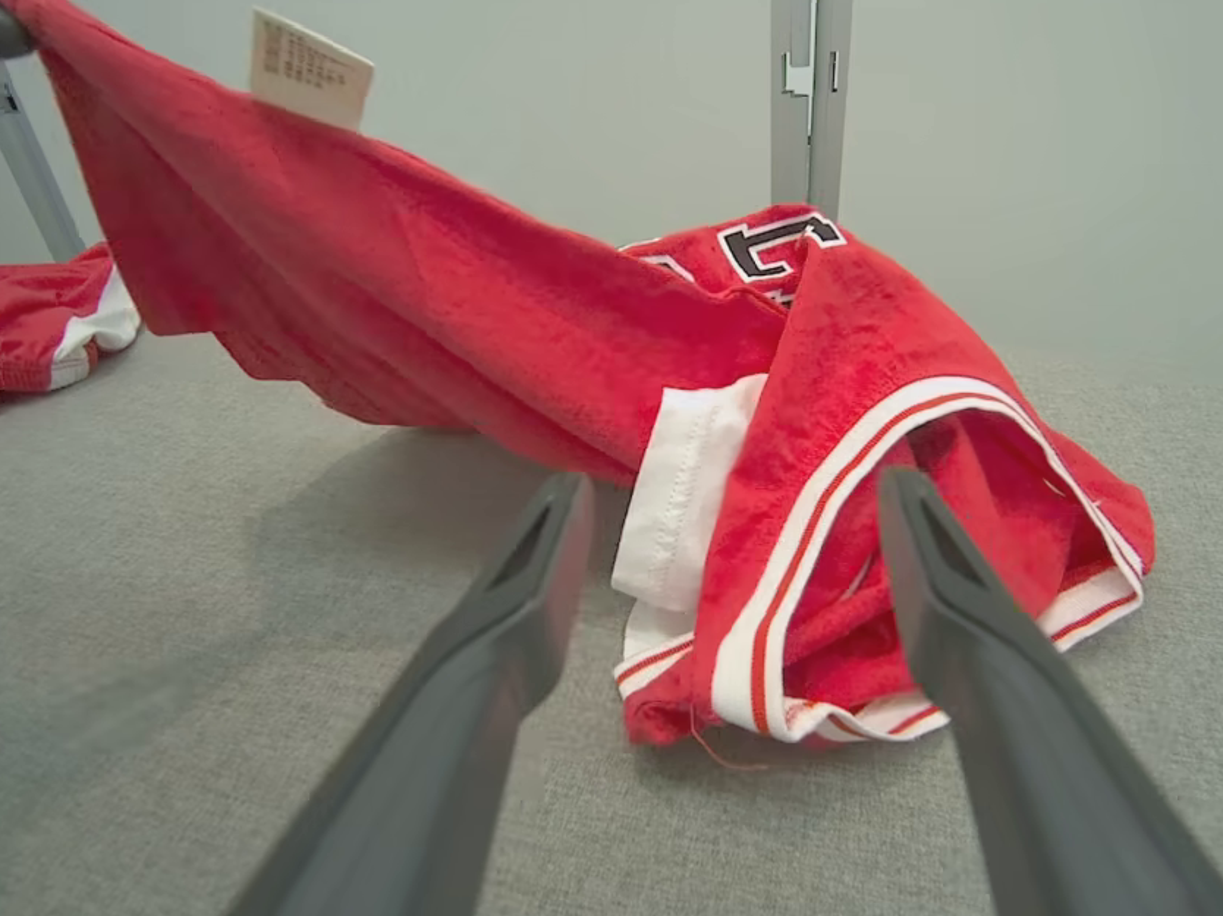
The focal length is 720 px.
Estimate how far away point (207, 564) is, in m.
0.282
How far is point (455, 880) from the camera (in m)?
0.063
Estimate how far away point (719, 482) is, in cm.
22.0
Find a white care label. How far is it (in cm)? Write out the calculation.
Pixel: (307, 72)
Endpoints: (290, 110), (320, 35)
Apparent size = √((320 − 290)² + (110 − 35)²) = 81 px
True size ≈ 1.9 cm
Depth = focal length × true size ÷ apparent size = 720 × 1.9 ÷ 81 = 16.9 cm
